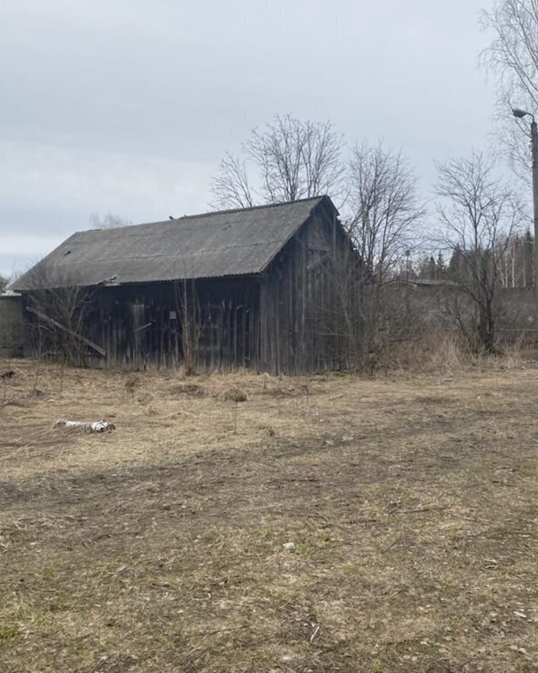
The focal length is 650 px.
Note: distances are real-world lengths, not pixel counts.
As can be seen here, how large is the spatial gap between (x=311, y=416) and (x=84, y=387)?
20.6 feet

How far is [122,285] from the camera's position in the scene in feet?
64.7

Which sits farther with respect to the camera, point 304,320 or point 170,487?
point 304,320

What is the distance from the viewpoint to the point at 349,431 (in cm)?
809

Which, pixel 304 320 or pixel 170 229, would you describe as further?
pixel 170 229

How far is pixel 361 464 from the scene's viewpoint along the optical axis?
6.21 metres

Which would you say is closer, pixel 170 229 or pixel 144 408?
pixel 144 408

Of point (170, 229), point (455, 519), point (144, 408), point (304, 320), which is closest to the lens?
point (455, 519)

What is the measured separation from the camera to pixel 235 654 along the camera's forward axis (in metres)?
2.70

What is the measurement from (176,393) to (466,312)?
11936 millimetres

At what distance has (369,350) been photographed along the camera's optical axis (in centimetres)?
1679

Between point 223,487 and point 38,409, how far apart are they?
585 cm

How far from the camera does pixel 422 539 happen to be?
13.3 feet

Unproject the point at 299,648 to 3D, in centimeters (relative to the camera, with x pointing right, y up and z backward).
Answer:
(13, -131, -275)

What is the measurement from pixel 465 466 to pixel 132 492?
3021mm

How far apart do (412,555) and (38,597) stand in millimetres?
2030

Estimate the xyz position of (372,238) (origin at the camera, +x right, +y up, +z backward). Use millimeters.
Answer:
(3090, 2919, -19363)

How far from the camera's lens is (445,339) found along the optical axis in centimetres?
1917

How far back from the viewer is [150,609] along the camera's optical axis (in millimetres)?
3111

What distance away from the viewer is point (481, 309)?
20.5 m

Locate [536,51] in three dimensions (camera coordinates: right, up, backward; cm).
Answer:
(886, 943, -2123)

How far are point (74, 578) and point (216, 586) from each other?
0.78m

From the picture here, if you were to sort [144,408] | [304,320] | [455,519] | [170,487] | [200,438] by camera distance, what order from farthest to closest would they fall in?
[304,320] → [144,408] → [200,438] → [170,487] → [455,519]
